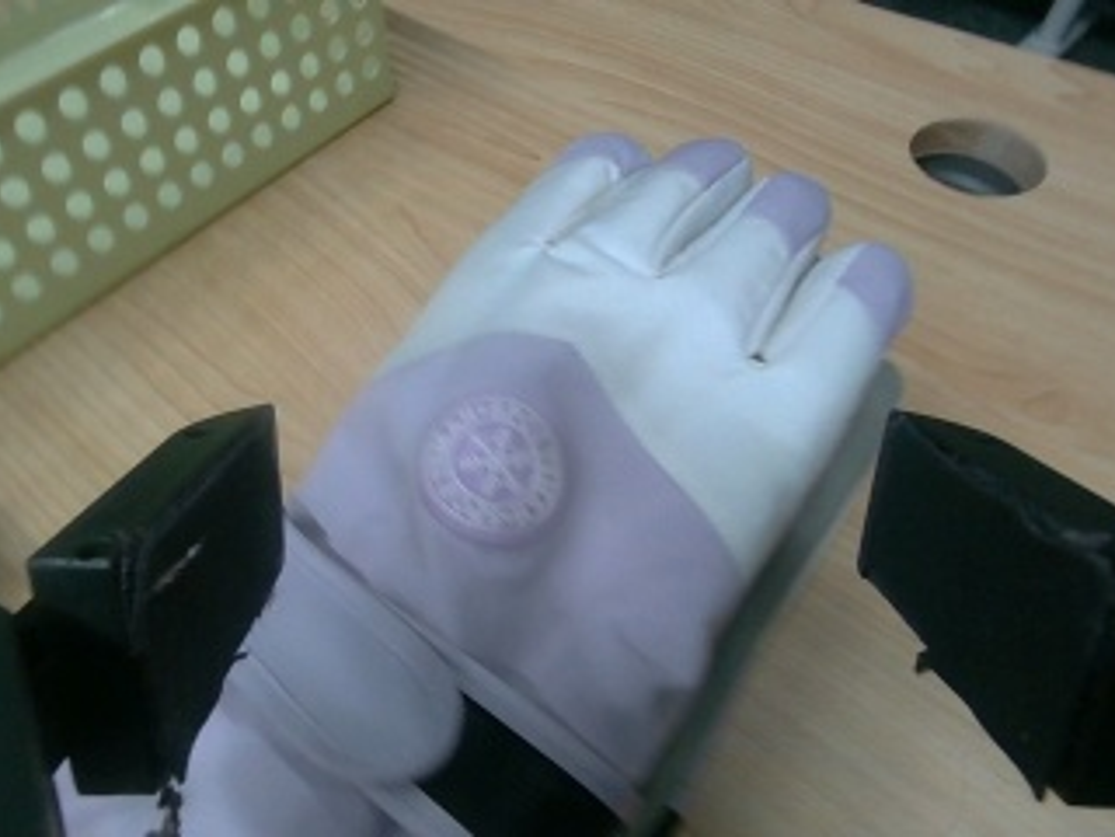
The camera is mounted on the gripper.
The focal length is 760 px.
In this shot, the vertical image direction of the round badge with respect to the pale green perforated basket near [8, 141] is down.
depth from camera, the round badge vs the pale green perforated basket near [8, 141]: closer
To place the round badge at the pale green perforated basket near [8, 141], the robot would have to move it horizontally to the left in the image.
